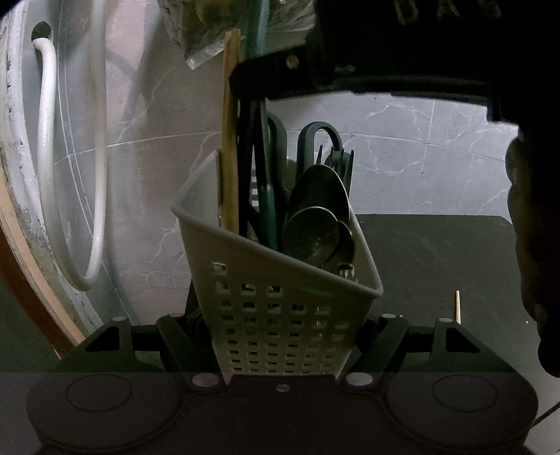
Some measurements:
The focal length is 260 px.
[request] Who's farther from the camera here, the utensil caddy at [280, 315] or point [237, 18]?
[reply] point [237, 18]
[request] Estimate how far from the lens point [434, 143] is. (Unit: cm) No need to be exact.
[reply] 38
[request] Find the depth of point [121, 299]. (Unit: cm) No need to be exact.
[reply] 50
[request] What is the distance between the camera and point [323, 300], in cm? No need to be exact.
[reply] 9
